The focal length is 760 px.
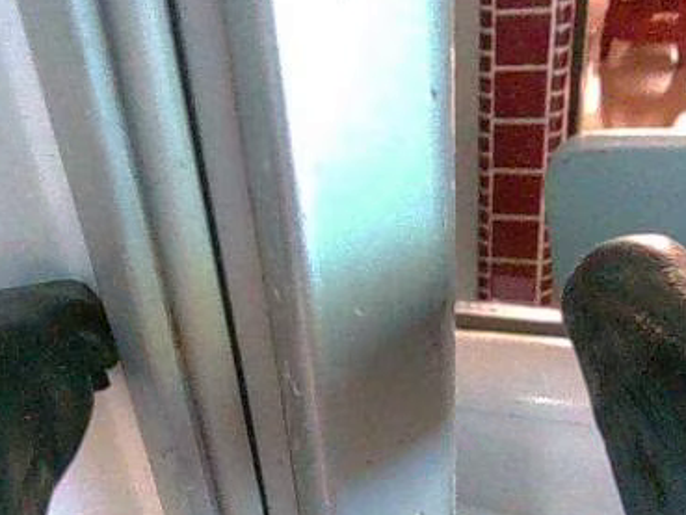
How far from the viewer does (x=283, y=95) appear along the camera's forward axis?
0.216 ft

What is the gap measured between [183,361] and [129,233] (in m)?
0.02

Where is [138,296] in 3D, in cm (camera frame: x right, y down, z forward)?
(-2.3, 0.4, 8.2)

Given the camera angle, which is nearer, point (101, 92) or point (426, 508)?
point (101, 92)

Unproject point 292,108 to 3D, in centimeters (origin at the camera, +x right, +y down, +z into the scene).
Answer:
(-0.5, -1.3, 6.6)

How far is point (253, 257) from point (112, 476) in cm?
4.8

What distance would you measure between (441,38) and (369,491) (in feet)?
0.18

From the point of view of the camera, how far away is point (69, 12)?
0.218 feet

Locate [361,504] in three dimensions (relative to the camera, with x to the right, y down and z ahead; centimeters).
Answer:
(0.2, 3.2, 9.5)

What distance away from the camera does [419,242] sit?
0.08 m

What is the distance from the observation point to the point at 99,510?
109mm

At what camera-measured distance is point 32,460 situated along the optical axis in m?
0.07

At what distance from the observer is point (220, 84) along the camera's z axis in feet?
0.23

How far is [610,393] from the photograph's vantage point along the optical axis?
8.8 centimetres

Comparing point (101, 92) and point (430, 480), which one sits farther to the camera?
point (430, 480)

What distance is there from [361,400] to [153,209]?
0.105 ft

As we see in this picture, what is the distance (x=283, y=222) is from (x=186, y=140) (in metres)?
0.01

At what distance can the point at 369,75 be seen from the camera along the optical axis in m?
0.07

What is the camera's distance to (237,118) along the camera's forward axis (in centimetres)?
7.1
